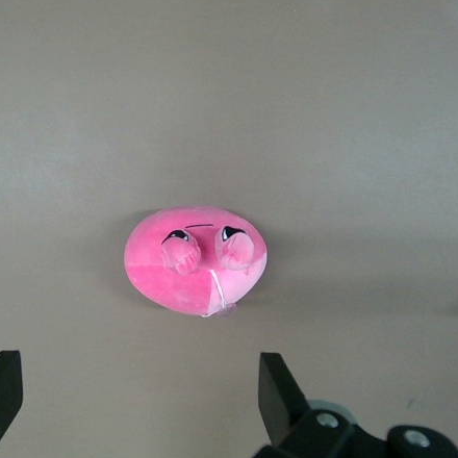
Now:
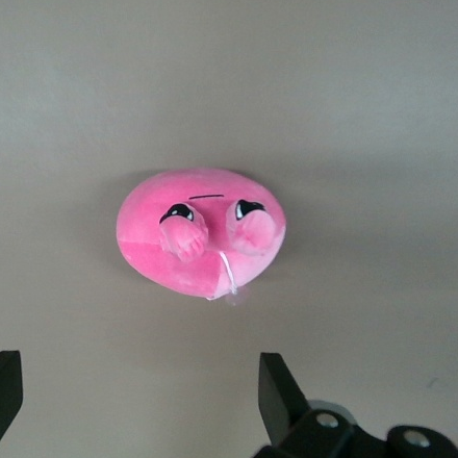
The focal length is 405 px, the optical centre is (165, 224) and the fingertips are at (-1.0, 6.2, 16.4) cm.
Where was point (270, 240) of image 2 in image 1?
[250, 257]
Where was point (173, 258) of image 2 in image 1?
[172, 275]
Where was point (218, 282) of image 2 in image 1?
[210, 298]
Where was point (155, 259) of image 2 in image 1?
[157, 279]
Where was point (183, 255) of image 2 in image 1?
[180, 267]
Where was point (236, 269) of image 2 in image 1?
[225, 285]
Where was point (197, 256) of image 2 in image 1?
[191, 270]
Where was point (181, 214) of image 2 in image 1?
[178, 236]
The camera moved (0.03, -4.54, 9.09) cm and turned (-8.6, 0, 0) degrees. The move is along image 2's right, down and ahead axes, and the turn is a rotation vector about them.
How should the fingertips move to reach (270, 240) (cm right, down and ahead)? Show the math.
Match in image 1: (250, 257)
Lens distortion: small
Without the rotation = (250, 257) rotated by (8.6, 0, 0) degrees = (250, 196)
Disparity in y = 196 - 240 = -44 px
Pixels from centre = 196 - 224 = -28 px
Depth = (focal length · move down - pixels from centre · move ahead) / disparity = (405 · (-4.54) - (-28) · 9.09) / (-44) = (-1838.7 - (-254.52)) / (-44) = -1584.18 / (-44) = 36.0 cm
Right of the camera = (x - centre x) · depth / focal length = (270 - 165) · 36.0 / 405 = 9.3 cm
Down from the camera = (y - centre y) · depth / focal length = (240 - 224) · 36.0 / 405 = 1.4 cm
Offset = (right, down, depth) - fingertips = (9.3, 1.4, 36.0) - (-1.0, 6.2, 16.4) = (10.3, -4.8, 19.6) cm
Is that point where the fingertips would close? no
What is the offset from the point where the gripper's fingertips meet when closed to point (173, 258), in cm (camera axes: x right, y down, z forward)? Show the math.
Match in image 1: (172, 275)
Lens distortion: small
Without the rotation = (172, 275) rotated by (8.6, 0, 0) degrees = (172, 214)
Disparity in y = 214 - 258 = -44 px
Pixels from centre = 214 - 224 = -10 px
Depth = (focal length · move down - pixels from centre · move ahead) / disparity = (405 · (-4.54) - (-10) · 9.09) / (-44) = (-1838.7 - (-90.9)) / (-44) = -1747.8 / (-44) = 39.7 cm
Right of the camera = (x - centre x) · depth / focal length = (173 - 165) · 39.7 / 405 = 0.8 cm
Down from the camera = (y - centre y) · depth / focal length = (258 - 224) · 39.7 / 405 = 3.3 cm
Offset = (right, down, depth) - fingertips = (0.8, 3.3, 39.7) - (-1.0, 6.2, 16.4) = (1.8, -2.9, 23.3) cm
Is that point where the fingertips would close? no
